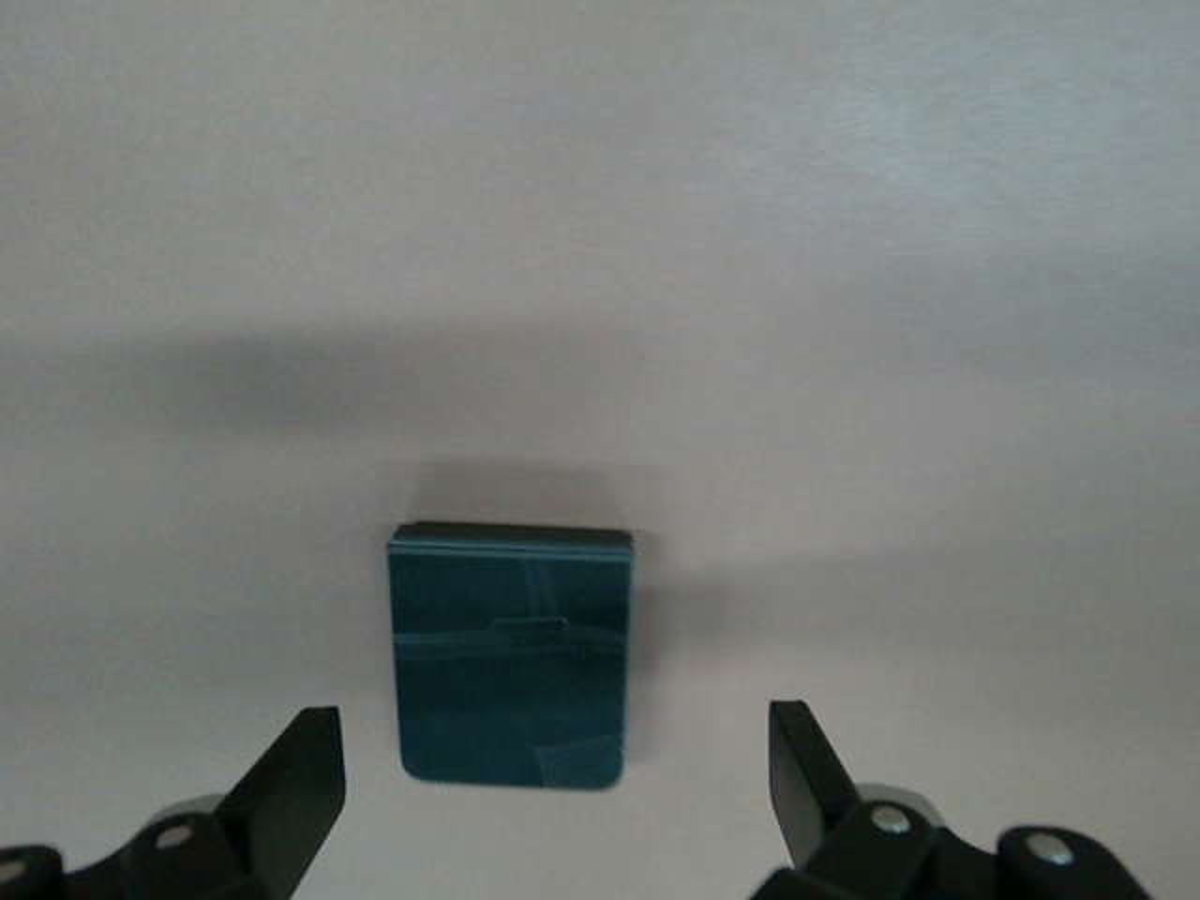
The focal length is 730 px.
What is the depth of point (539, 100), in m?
0.190
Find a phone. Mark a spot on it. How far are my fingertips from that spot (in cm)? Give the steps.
Where the fingertips would meet: at (556, 717), depth ≈ 16.4 cm
Phone: at (512, 659), depth ≈ 21.4 cm
Ahead = object depth - fingertip depth = 21.4 - 16.4 = 5.0 cm
Right of the fingertips ≈ -1.6 cm
Down from the fingertips ≈ 0.1 cm
Distance = √(ahead² + right² + down²) = √(5.0² + (-1.6)² + 0.1²) = 5.3 cm
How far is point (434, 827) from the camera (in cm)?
25.1
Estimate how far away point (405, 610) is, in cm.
21.0
